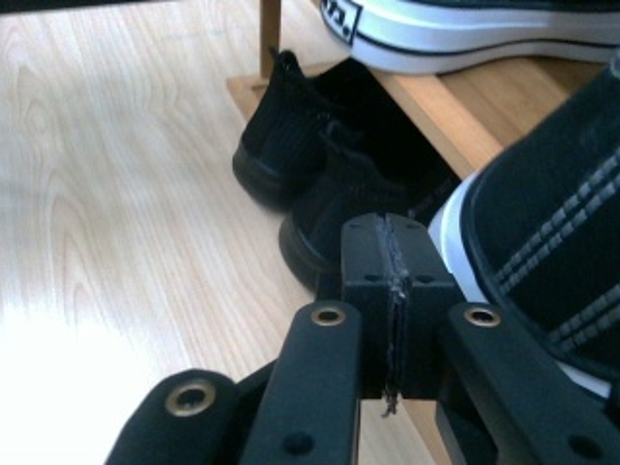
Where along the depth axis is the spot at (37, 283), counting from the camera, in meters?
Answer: 0.314 meters
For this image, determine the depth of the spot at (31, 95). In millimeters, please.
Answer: 421 millimeters
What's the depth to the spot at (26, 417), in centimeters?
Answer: 26.5 centimeters
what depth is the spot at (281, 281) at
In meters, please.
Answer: 0.335 meters
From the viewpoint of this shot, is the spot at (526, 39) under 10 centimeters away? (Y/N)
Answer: N
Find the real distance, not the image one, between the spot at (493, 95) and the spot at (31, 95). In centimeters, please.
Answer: 42.6 centimeters
